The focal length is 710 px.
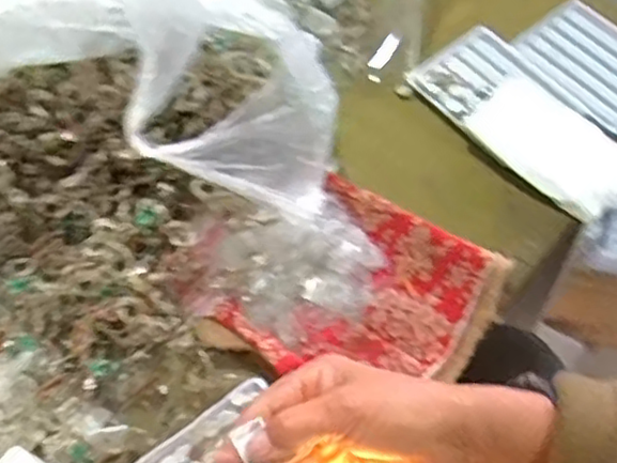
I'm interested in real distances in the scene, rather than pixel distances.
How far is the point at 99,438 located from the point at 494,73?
1.426ft

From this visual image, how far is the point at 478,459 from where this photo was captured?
366 mm

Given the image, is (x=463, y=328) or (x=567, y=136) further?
(x=567, y=136)

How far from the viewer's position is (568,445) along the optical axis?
353mm

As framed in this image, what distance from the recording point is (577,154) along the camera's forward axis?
22.17 inches

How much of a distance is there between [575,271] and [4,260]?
28.67 inches

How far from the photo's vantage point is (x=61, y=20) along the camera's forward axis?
1.707 ft

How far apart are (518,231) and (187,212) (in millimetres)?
262

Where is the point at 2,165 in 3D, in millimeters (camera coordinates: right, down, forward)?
(-229, -48, 572)

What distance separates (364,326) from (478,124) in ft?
0.677

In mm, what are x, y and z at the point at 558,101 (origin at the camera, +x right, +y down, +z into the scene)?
(215, -110, 597)

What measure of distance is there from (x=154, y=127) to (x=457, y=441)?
34.4 cm

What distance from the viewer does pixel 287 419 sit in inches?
14.10

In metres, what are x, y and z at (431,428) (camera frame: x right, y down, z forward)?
(0.065, 0.102, 0.356)

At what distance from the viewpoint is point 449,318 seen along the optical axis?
501mm

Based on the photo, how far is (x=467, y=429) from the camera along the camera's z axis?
35.9cm

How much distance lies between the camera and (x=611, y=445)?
1.137 ft

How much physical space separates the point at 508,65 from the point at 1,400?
0.476 metres

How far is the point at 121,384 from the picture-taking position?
50.9cm
